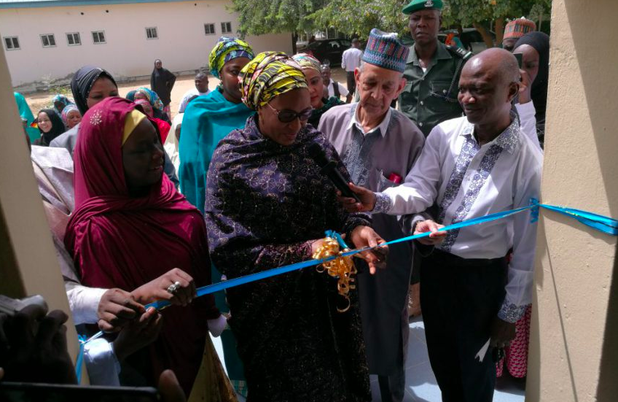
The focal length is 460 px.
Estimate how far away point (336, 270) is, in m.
2.01
